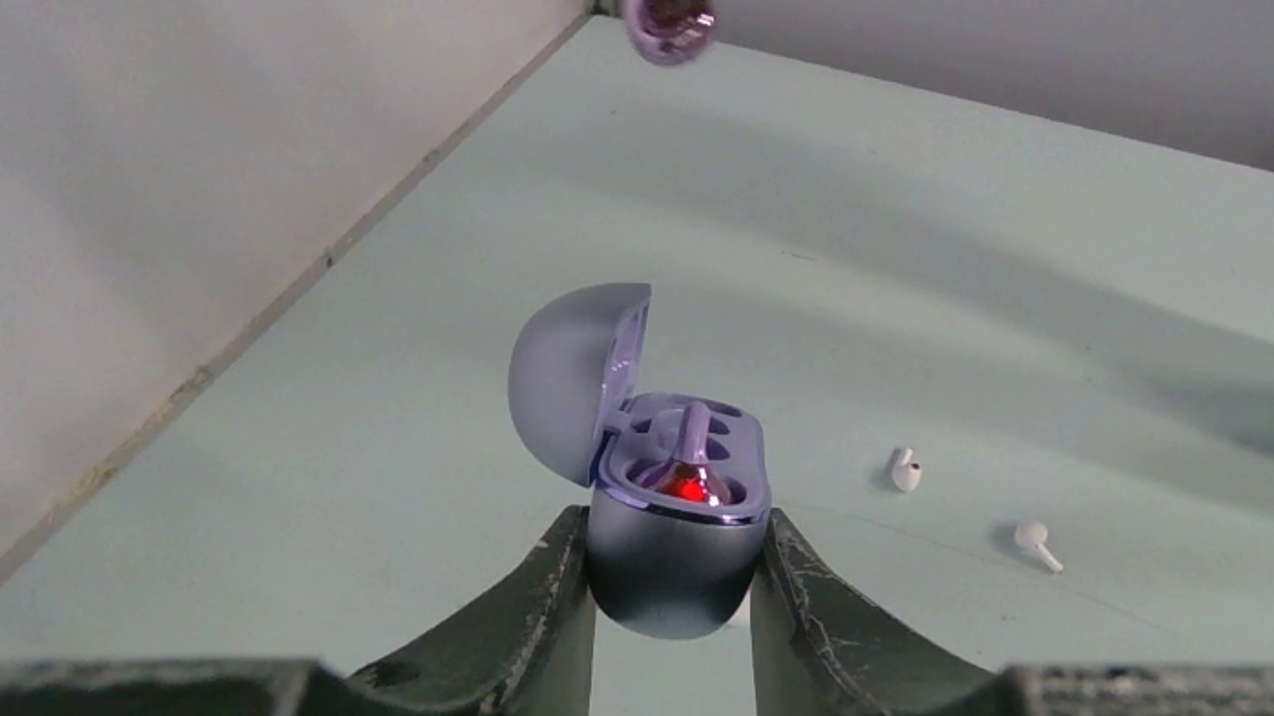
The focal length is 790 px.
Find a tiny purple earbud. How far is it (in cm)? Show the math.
Location: (659, 37)
Edges: (626, 26), (714, 26)
Size in pixels = 714 − 626 = 88 px
Real size ≈ 1.7 cm
Depth = focal length × real size ÷ size in pixels = 790 × 1.7 ÷ 88 = 15.3 cm
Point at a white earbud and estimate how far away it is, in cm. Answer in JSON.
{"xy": [902, 470], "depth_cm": 46.1}
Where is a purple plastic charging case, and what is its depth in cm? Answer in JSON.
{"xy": [670, 545], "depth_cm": 11.7}
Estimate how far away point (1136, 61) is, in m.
0.66
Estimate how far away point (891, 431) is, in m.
0.49
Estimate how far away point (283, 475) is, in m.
0.48
